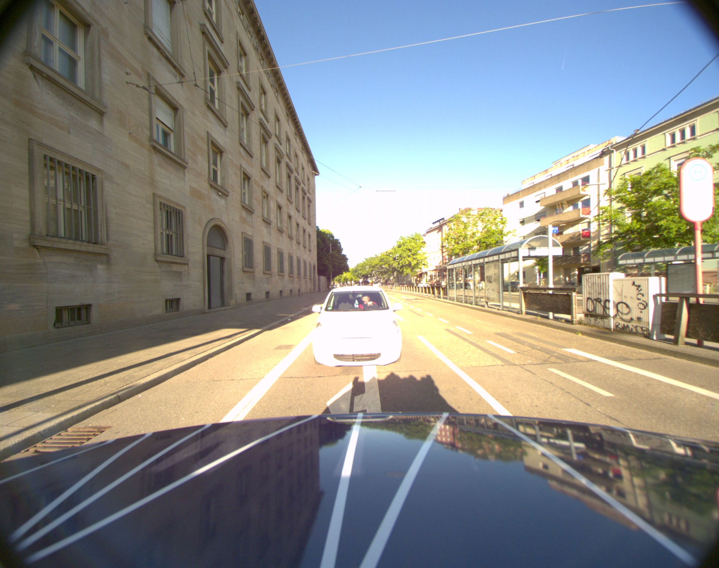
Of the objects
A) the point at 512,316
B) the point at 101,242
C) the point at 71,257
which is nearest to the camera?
the point at 71,257

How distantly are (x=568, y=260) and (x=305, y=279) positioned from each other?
33236 millimetres

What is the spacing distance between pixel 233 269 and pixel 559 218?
38.2 m

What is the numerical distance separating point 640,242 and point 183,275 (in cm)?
3334

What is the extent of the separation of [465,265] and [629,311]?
9.20 metres

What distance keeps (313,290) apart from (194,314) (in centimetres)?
2673

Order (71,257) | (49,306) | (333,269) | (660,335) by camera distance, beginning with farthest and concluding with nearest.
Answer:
1. (333,269)
2. (71,257)
3. (49,306)
4. (660,335)

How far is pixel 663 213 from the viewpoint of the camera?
1983 cm

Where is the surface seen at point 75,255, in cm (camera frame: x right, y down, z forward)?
(-734, -81, 649)

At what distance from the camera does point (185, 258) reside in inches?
418

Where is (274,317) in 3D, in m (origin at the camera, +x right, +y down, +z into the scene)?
(-4.28, 1.50, 12.46)

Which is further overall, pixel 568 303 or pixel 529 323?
pixel 529 323

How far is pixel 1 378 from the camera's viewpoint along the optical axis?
432 centimetres

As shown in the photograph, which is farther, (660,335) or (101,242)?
(101,242)

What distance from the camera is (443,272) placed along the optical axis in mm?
62907

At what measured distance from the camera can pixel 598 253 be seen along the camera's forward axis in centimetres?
2450

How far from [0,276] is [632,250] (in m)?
39.7

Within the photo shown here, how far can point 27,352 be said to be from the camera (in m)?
5.60

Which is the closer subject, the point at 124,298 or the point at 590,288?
the point at 590,288

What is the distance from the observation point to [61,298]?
6.28 metres

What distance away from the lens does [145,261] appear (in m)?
8.71

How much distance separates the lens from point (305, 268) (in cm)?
3275

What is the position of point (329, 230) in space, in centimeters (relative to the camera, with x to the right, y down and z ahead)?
(-759, -1391, 6201)
